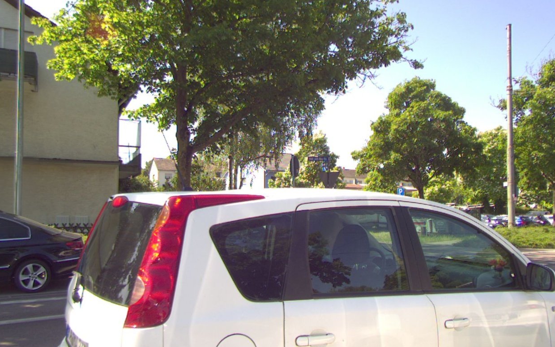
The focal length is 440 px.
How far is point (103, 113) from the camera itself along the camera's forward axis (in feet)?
58.7

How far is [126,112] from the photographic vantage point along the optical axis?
1539 cm

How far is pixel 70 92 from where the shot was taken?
17.4 meters

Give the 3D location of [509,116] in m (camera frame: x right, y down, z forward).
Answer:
(12.84, -2.99, 25.88)

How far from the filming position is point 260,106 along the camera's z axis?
11716mm

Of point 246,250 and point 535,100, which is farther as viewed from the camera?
point 535,100

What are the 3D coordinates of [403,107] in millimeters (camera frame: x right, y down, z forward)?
(7448, -3722, 27196)

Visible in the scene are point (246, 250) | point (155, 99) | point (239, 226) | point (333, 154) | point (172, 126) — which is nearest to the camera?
point (239, 226)

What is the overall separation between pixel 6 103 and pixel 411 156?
23.8 metres

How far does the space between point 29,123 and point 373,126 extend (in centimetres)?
2003

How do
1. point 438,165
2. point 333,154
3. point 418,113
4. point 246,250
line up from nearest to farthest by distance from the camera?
point 246,250 < point 418,113 < point 438,165 < point 333,154

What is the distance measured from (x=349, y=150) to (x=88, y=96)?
17.2 metres

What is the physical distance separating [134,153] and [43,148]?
4260mm

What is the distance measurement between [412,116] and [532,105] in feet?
19.5

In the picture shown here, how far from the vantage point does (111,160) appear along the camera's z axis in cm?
1683

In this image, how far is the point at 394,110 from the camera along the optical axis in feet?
91.7

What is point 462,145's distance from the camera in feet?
97.7

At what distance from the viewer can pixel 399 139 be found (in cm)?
2959

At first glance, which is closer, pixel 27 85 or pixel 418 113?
pixel 27 85

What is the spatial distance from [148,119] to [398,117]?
53.4 ft

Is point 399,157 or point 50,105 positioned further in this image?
point 399,157

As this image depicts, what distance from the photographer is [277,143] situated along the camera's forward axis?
20682 millimetres

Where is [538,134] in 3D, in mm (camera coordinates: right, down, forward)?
(14111, -1953, 25284)
